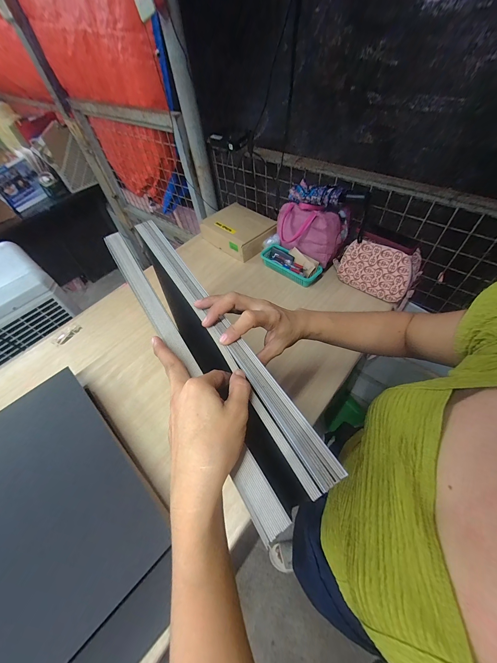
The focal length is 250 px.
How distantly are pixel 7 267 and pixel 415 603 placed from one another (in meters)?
1.287

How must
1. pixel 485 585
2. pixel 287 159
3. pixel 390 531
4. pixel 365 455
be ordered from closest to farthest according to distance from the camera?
pixel 485 585 → pixel 390 531 → pixel 365 455 → pixel 287 159

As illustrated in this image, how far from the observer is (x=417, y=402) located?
235 millimetres

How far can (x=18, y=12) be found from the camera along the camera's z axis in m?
1.222

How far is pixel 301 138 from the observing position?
0.973 meters

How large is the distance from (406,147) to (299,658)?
1.945 meters

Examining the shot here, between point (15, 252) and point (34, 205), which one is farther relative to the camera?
point (34, 205)

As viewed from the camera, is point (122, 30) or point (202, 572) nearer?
point (202, 572)

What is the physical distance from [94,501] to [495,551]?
0.706 meters

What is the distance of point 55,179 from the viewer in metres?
1.860

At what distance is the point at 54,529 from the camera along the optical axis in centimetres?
51.3

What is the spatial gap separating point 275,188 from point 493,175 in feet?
2.103

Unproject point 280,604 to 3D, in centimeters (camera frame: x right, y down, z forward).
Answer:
(13.8, 118.0, 107.0)

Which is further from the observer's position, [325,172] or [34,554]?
[325,172]

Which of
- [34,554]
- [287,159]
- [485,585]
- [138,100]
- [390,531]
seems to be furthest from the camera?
[138,100]

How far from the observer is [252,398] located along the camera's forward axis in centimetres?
24.4

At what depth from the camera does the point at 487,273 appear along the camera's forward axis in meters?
0.710

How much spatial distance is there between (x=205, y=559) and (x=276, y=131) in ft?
4.382

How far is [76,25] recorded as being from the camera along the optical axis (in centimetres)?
100.5

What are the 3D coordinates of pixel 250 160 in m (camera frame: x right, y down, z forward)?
(0.008, -0.650, 0.942)

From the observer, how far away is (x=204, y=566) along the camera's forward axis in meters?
0.164

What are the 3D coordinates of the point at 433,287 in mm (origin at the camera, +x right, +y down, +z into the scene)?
(621, -146, 831)

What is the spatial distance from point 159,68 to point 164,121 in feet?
0.698
